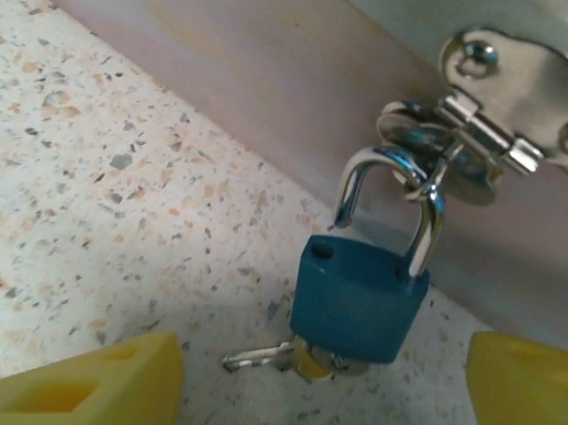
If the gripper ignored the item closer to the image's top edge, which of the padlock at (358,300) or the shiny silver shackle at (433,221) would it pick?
the padlock

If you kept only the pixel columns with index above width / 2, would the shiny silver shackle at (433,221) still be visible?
yes

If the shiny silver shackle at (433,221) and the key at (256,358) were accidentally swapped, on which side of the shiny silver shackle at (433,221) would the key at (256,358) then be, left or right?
right

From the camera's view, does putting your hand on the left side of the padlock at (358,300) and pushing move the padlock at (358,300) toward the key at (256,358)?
no

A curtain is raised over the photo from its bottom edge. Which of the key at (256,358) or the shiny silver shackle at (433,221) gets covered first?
the key

